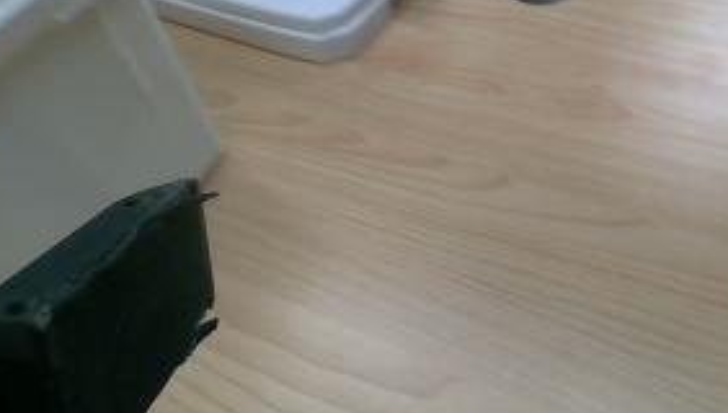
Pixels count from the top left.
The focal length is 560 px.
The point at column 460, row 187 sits 10.3 in from the camera.
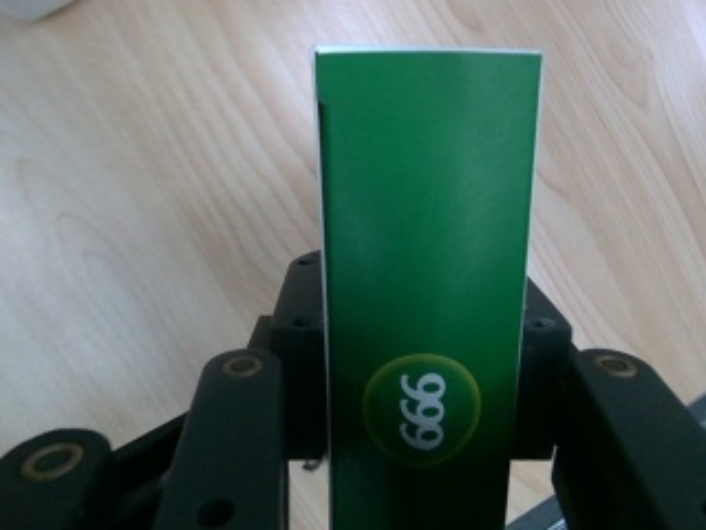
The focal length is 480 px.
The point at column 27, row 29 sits 8.7 in from the camera.
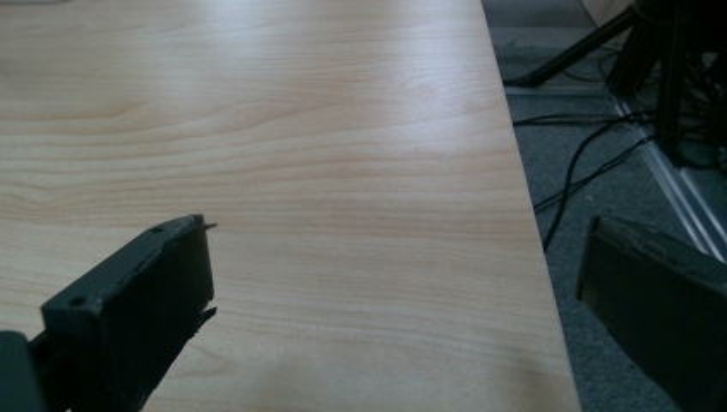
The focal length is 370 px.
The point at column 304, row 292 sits 5.0 in from the camera.
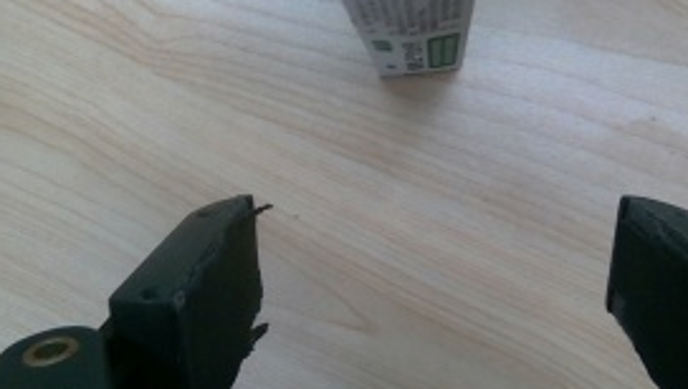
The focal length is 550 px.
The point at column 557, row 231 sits 6.9 in from the camera.
